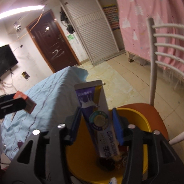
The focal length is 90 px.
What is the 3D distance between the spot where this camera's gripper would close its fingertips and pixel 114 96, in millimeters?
1047

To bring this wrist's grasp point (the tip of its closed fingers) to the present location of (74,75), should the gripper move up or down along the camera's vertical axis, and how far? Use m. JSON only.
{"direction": "up", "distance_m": 0.099}

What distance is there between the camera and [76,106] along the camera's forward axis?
0.286 metres

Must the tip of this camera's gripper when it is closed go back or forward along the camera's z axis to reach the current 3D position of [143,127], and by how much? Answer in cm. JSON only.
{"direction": "forward", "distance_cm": 5.8}

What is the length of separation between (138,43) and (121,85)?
684 millimetres

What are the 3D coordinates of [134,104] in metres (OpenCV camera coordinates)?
(0.249, 0.078, 0.465)

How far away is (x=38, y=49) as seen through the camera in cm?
197.1

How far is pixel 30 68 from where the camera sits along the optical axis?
182.1 cm

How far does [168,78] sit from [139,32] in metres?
0.705

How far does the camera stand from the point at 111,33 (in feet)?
5.381

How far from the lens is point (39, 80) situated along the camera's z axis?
2094mm

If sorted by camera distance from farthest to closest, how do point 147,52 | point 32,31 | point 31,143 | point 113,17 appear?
1. point 32,31
2. point 113,17
3. point 147,52
4. point 31,143

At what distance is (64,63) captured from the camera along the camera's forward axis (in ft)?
8.176

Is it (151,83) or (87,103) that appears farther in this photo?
(151,83)

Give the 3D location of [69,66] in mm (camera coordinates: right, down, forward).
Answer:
(-94, -102, 340)

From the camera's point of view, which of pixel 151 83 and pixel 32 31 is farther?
pixel 32 31

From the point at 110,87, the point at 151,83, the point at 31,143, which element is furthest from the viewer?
the point at 110,87

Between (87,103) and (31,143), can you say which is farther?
(87,103)

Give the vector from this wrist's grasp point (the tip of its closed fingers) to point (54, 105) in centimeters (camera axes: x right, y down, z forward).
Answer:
(-9.6, -0.1, 6.2)

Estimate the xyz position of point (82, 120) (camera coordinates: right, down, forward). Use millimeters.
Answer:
(-30, 91, 269)

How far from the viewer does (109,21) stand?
1489 mm

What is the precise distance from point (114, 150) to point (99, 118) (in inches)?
2.03

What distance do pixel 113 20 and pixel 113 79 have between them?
4.891 ft

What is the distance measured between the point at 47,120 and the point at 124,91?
3.567 ft

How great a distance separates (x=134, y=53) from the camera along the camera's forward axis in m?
1.190

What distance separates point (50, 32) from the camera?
6.034 ft

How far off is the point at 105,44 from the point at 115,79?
0.991m
